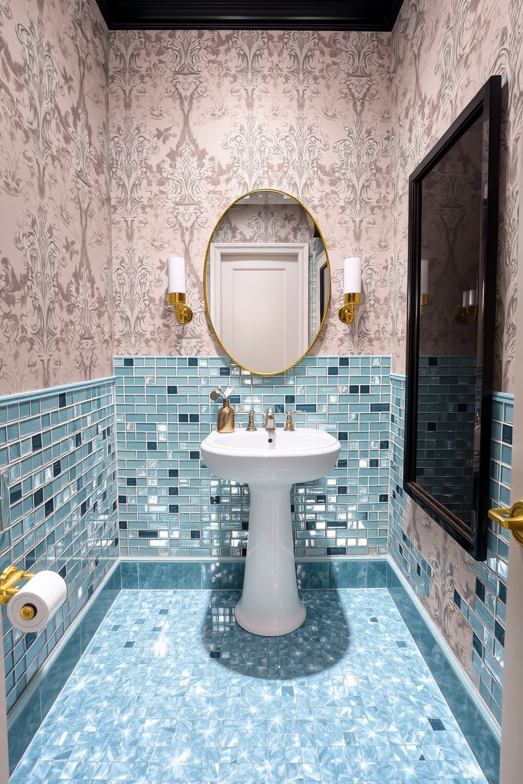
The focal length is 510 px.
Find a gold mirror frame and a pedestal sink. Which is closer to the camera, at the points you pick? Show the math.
Gold mirror frame: pixel (204, 279), depth ≈ 224.0 cm
Pedestal sink: pixel (270, 514), depth ≈ 199.4 cm
Compare the depths: 199.4 < 224.0
Answer: pedestal sink
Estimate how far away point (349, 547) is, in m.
2.34
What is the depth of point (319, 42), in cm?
217.6
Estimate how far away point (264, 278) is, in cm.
220.3
